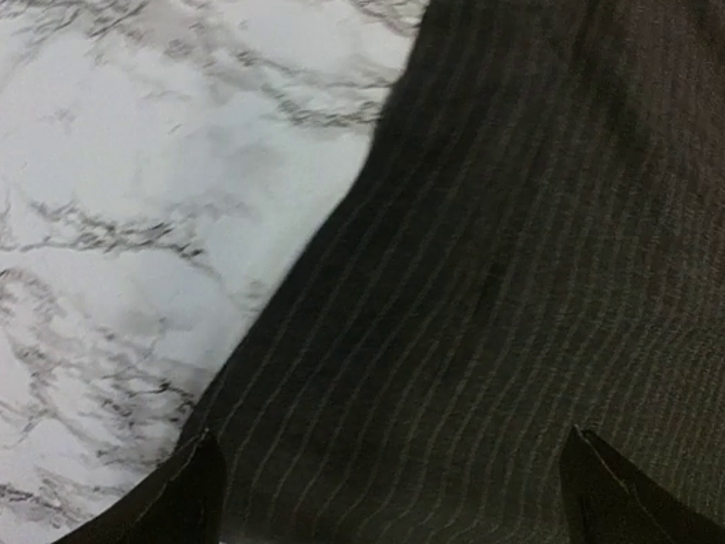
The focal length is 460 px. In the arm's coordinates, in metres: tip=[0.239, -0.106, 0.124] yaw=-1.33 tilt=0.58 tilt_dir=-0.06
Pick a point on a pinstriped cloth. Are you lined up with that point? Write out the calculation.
Pinstriped cloth: pixel (570, 241)
Where the gripper would land: (345, 369)
Error right in the image ≈ 0.120 m
Error up in the image ≈ 0.059 m
Image right, in the arm's axes = (cos(yaw), sin(yaw)) = (cos(-1.33), sin(-1.33)) = (0.238, -0.971)
Image up, in the arm's axes = (-sin(yaw), cos(yaw)) = (0.971, 0.238)
Move = error right × image right + error up × image up = 0.120 × (0.238, -0.971) + 0.059 × (0.971, 0.238) = (0.086, -0.102) m
Goal = tip + move = (0.239, -0.106) + (0.086, -0.102) = (0.325, -0.208) m
Length of the move = √(0.086² + (-0.102)²) = 0.133 m
Lined up (within 0.02 m)? 0.133 ≥ 0.02, so no
